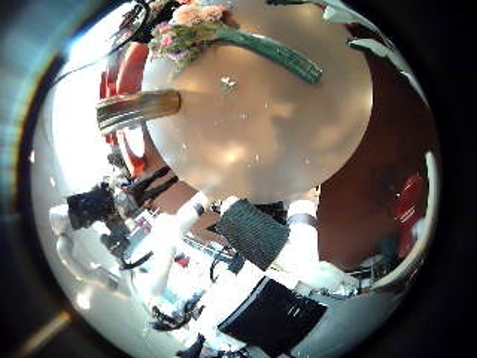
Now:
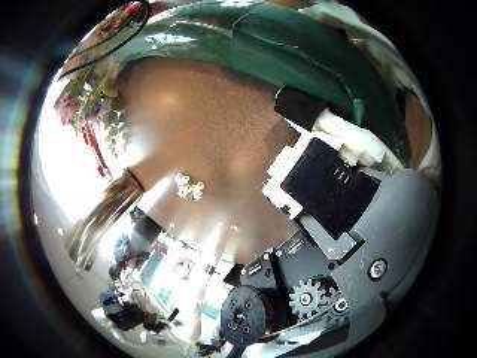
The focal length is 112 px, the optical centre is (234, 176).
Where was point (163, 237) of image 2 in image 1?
[147, 215]
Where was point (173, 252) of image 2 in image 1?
[156, 234]
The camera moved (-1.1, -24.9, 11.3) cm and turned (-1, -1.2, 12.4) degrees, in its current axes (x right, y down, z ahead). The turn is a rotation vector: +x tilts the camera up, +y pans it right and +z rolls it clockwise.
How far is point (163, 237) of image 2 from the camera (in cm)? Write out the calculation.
In image 1: (147, 215)
Lens distortion: too large to triangulate
Depth ~ 437.6 cm
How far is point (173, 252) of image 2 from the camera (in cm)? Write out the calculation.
In image 1: (156, 234)
Lens distortion: too large to triangulate
Depth ~ 405.4 cm
